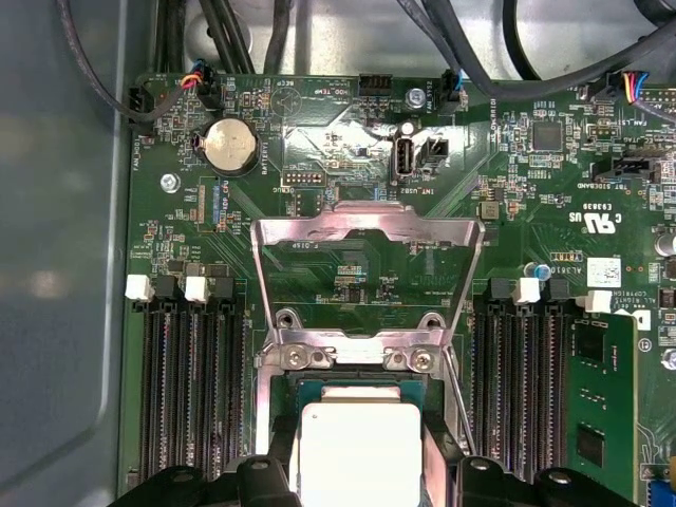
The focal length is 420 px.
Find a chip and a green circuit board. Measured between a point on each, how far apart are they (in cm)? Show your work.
Chip: pixel (547, 139), depth ≈ 16.2 cm
Green circuit board: pixel (520, 166), depth ≈ 16.2 cm
Offset across the image ≈ 1.5 cm
Depth offset = 16.2 − 16.2 = 0.0 cm
Straight-line distance = √(offset across the image² + depth offset²) = √(1.5² + 0.0²) = 1.5 cm
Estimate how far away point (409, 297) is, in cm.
16.0
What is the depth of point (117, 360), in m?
0.156
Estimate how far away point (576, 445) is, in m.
0.147
